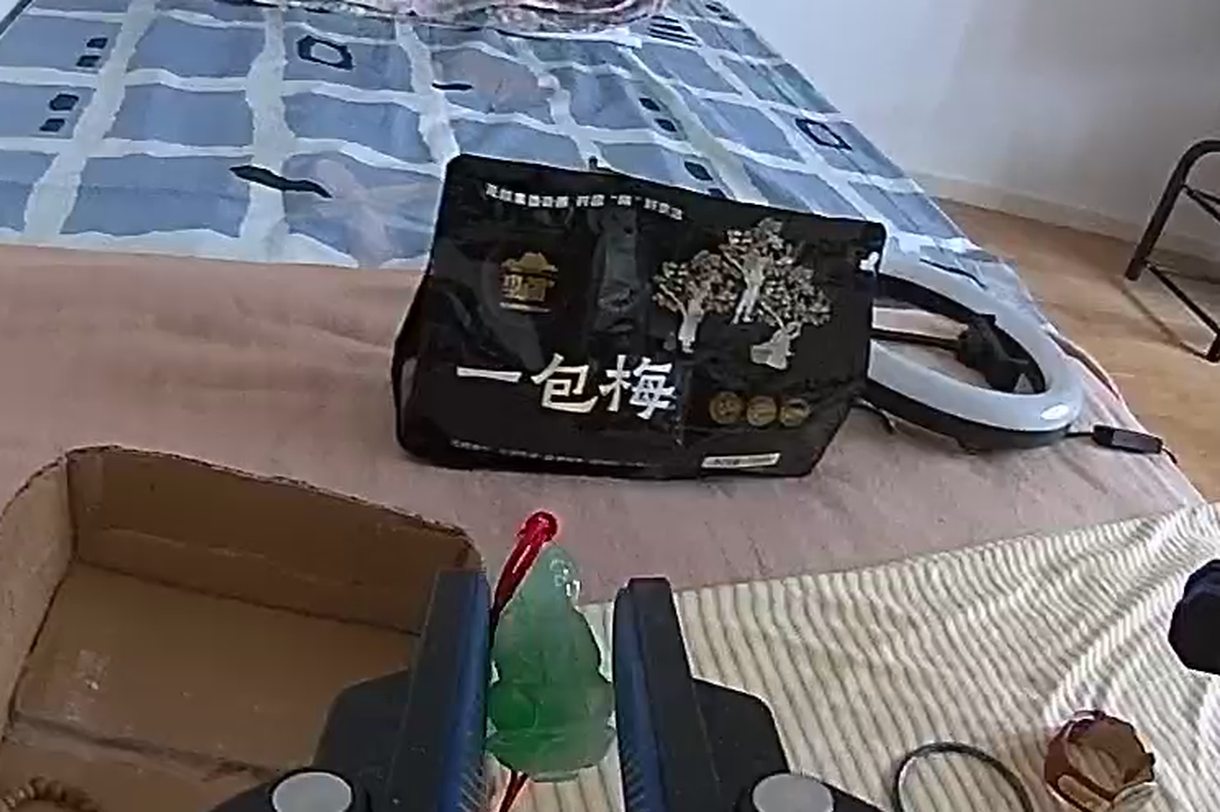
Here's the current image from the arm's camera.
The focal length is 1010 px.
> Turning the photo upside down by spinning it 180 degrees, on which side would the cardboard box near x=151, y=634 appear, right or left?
right
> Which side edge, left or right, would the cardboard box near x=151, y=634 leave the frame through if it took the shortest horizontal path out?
left
